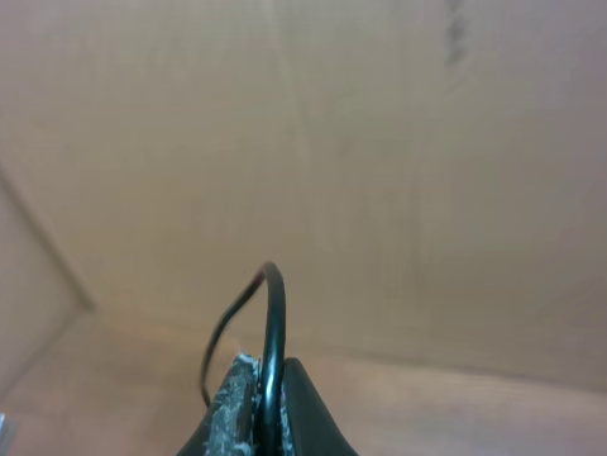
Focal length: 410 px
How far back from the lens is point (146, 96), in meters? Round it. Close to 0.58m.
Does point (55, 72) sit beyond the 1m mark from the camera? Nope
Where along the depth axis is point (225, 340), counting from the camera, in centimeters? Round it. 89cm, roughly.
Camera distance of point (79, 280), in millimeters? Looks like 1004mm.
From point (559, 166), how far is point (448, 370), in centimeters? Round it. Just about 40cm.
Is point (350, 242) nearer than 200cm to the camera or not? Yep
